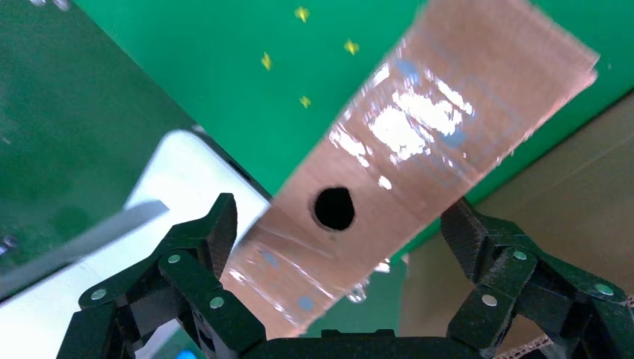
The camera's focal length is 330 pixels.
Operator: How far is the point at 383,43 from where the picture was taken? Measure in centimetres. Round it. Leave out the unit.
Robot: 32
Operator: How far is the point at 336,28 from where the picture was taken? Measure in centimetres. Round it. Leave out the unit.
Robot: 33
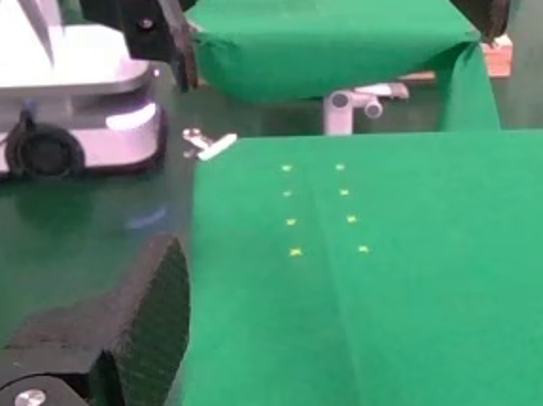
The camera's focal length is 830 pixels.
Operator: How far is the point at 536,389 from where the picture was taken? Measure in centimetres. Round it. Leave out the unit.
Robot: 72
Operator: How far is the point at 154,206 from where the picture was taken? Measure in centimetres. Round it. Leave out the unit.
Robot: 191
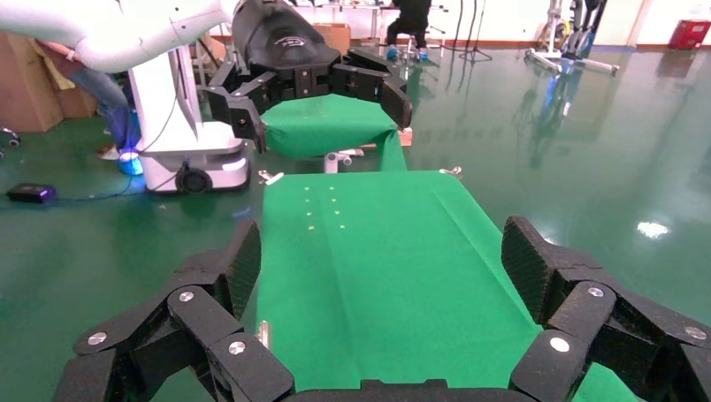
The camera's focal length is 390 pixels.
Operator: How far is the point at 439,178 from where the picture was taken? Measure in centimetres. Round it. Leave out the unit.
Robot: 113
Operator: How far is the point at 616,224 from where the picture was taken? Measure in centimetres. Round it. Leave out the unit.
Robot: 185
